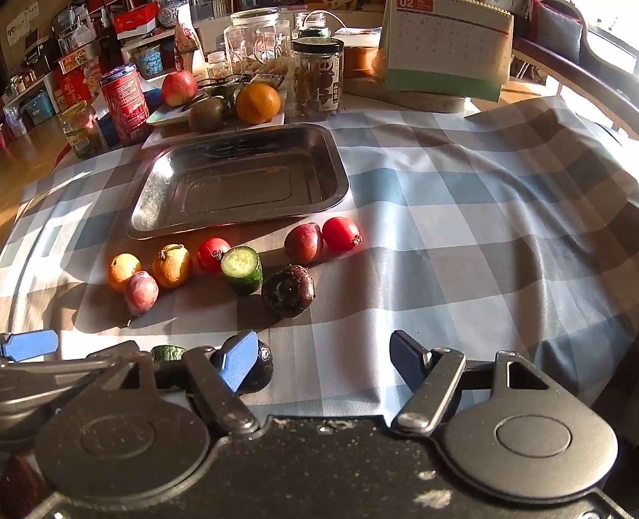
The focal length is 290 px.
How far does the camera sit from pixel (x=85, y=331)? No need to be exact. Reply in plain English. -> Pixel (x=85, y=331) sits about 23 centimeters away.
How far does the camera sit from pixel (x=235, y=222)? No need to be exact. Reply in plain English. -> Pixel (x=235, y=222) sits about 27 centimeters away.
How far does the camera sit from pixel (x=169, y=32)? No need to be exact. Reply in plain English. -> Pixel (x=169, y=32) sits about 154 centimeters away.
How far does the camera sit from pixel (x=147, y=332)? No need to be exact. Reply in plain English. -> Pixel (x=147, y=332) sits about 24 centimeters away.
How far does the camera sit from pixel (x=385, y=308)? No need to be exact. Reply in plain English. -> Pixel (x=385, y=308) sits about 25 centimeters away.
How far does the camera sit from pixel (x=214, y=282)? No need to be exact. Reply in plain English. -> Pixel (x=214, y=282) sits about 27 centimeters away.
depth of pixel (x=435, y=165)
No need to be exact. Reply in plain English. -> It's roughly 38 centimeters from the lens.
